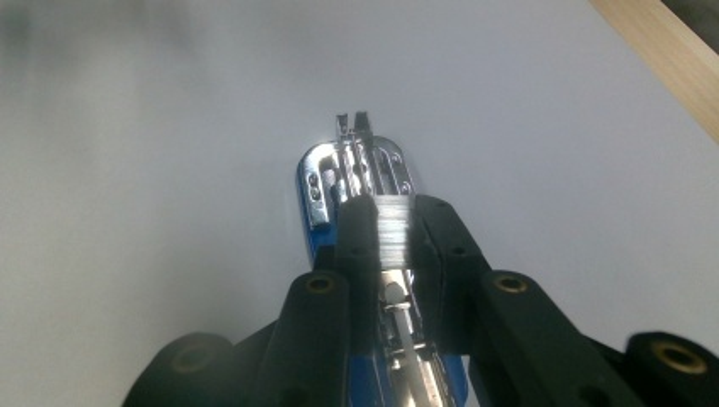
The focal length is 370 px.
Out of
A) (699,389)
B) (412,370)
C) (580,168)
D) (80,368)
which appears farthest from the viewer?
(580,168)

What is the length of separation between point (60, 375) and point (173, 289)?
5.1 cm

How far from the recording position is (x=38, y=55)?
0.234m

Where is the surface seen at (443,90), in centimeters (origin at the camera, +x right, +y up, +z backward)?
(5.4, 7.2, -23.6)

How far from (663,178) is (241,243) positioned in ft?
0.777

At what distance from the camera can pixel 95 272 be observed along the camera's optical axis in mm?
168

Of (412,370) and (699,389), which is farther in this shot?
(412,370)

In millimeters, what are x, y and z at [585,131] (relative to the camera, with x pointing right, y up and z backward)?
(139, 44, -225)

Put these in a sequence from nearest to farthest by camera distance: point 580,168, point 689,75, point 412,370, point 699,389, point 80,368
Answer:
point 699,389 → point 412,370 → point 80,368 → point 580,168 → point 689,75

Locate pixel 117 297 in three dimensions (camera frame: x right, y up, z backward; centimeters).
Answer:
(-10.8, -4.2, -16.4)

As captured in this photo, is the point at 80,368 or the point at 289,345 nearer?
the point at 289,345

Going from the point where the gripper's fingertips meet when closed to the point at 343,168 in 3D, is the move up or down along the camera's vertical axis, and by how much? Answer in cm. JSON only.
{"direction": "up", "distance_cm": 2.2}

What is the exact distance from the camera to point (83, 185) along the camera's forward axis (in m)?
0.190

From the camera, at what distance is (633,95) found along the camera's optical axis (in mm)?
242

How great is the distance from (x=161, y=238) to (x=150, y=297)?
29 mm

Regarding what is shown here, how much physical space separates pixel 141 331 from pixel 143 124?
0.118m

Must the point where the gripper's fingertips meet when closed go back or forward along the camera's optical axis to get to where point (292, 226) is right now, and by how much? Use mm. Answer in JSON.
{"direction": "forward", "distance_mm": 72}

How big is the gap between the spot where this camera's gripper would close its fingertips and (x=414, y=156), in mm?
105

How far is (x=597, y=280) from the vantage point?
179 mm

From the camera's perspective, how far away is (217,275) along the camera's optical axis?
171 mm

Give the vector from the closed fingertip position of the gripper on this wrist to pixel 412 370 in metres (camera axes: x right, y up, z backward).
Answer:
(0.010, -0.051, -0.013)

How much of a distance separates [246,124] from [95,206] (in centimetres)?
8.8

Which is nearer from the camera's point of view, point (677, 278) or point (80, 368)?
point (80, 368)

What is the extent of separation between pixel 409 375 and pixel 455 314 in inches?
2.40

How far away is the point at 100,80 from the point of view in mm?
226

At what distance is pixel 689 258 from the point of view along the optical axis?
0.187 metres

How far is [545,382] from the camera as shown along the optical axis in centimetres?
4.6
